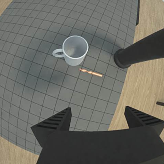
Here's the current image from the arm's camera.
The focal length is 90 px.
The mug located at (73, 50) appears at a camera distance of 35 centimetres.
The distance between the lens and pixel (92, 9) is 37 centimetres.
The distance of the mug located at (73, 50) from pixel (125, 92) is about 129 centimetres.
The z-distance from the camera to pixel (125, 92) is 137 centimetres.
